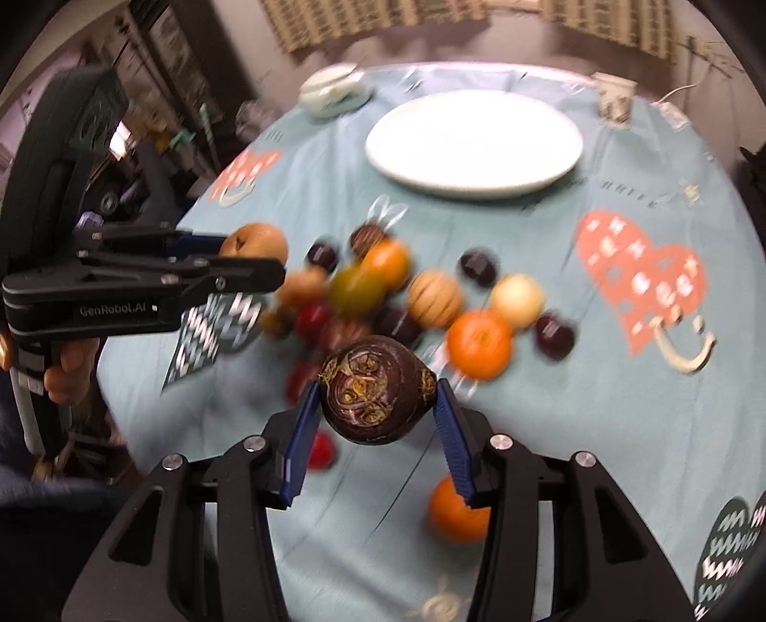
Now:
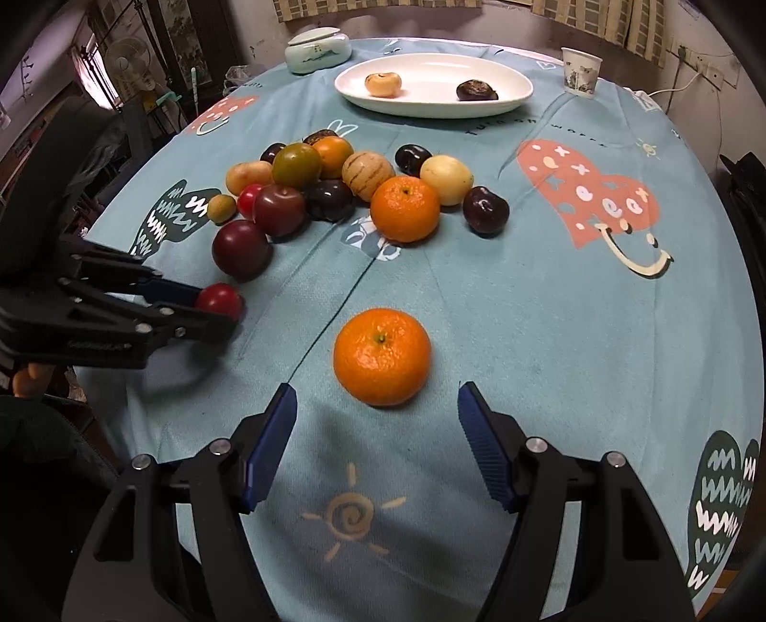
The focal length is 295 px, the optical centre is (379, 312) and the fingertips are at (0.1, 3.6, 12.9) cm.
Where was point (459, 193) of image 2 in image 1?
[530, 318]
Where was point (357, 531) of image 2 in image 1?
[446, 617]
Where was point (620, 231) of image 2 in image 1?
[672, 322]
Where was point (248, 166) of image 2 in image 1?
[303, 279]
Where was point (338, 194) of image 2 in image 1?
[408, 328]
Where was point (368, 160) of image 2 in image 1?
[439, 290]
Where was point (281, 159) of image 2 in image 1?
[344, 288]
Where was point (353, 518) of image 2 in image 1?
[443, 610]
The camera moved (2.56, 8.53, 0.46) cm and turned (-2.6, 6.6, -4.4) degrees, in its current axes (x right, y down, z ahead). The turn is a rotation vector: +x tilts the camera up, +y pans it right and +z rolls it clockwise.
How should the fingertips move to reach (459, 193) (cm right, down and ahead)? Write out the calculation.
Match in image 1: (530, 318)
Lens distortion: too large to triangulate
Depth ≈ 18.2 cm
Right of the camera ≈ 5.4 cm
Down from the camera ≈ -8.0 cm
From the fingertips = (right, down, depth) - fingertips = (5.4, -8.0, 18.2) - (0.1, 3.6, 12.9) = (5.3, -11.6, 5.3) cm
Between the fingers? no
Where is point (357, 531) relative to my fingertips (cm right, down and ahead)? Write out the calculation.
Match in image 1: (446, 617)
Lens distortion: too large to triangulate
Depth ≈ 11.1 cm
Right of the camera ≈ -1.0 cm
Down from the camera ≈ 10.3 cm
From the fingertips = (right, down, depth) - fingertips = (-1.0, 10.3, 11.1) - (0.1, 3.6, 12.9) = (-1.1, 6.7, -1.8) cm
Between the fingers? no
